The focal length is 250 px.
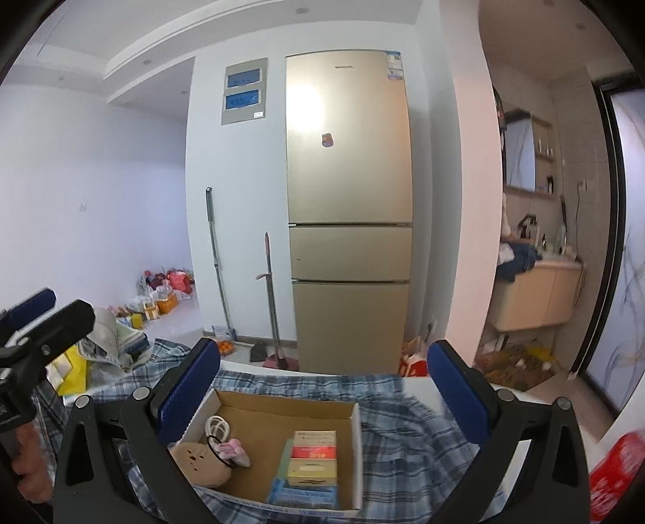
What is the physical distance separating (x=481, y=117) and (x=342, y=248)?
0.953 m

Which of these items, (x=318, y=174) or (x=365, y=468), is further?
(x=318, y=174)

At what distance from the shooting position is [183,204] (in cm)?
310.6

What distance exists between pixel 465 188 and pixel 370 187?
46.3 cm

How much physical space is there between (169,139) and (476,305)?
3829 mm

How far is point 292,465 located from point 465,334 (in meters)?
1.240

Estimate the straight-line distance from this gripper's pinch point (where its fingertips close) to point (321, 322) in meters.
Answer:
1.027

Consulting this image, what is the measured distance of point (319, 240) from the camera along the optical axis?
3.401 feet

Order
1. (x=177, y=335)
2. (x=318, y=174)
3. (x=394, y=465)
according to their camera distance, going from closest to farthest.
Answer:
1. (x=394, y=465)
2. (x=318, y=174)
3. (x=177, y=335)

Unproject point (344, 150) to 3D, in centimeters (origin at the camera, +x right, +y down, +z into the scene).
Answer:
(9.5, -48.2, 91.9)

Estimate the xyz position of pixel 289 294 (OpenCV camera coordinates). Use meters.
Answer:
(-0.217, 0.172, 1.683)

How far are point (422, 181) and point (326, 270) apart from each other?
2.885 feet

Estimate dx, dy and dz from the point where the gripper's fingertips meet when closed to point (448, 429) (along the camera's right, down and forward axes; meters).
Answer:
(0.176, 0.188, 0.130)

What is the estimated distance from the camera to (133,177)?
218.3cm

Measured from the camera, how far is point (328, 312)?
1.115 metres

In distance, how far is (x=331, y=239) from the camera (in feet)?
3.372

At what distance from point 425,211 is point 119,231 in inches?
118.81

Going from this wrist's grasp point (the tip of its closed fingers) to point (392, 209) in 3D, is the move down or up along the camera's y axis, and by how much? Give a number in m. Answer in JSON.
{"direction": "up", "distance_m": 0.280}

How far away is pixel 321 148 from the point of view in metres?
0.929

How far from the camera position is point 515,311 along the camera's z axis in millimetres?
1054

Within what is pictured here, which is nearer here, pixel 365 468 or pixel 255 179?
pixel 365 468

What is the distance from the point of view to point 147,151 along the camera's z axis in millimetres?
2298

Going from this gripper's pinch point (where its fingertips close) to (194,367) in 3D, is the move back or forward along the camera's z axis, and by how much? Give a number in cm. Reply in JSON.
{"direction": "back", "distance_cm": 4.7}

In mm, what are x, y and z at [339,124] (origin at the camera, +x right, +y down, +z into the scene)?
(75, -593, 891)

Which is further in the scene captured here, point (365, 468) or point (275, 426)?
point (275, 426)

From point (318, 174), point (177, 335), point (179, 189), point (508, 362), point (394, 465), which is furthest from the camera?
point (179, 189)

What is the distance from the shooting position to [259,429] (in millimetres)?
322
